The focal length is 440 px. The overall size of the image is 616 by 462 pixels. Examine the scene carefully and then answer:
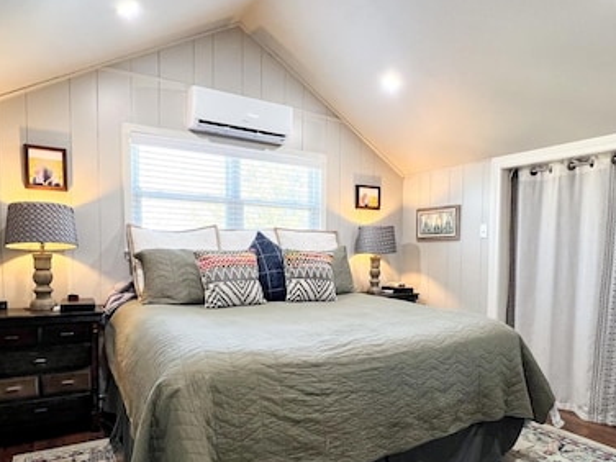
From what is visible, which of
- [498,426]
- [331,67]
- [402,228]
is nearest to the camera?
[498,426]

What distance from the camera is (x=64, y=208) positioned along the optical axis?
2.78 m

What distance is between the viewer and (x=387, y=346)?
5.73 feet

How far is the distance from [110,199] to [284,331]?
1.97 meters

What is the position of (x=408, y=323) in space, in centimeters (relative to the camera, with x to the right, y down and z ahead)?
(49, 45, 207)

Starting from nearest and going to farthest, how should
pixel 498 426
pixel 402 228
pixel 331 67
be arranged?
pixel 498 426
pixel 331 67
pixel 402 228

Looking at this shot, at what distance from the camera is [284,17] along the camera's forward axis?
3.48m

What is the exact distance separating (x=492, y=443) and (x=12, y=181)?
3.21 meters

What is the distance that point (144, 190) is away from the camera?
3376 millimetres

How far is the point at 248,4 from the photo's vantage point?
137 inches

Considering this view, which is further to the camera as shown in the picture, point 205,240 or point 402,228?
point 402,228

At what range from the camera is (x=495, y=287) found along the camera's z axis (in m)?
3.50

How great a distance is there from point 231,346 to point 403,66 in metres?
2.49

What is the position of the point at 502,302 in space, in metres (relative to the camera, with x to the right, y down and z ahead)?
(1.61, 0.60, 3.51)

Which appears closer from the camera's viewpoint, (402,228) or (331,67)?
(331,67)

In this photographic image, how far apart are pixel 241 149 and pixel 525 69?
2.12 m

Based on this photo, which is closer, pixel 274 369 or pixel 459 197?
pixel 274 369

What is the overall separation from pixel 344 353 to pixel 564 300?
2.25 metres

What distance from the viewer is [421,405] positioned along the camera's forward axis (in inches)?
68.6

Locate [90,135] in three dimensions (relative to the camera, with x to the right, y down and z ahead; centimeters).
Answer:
(-146, -63, 323)

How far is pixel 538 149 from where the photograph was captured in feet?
10.7

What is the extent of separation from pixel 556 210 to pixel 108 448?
331 centimetres

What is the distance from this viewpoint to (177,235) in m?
3.13
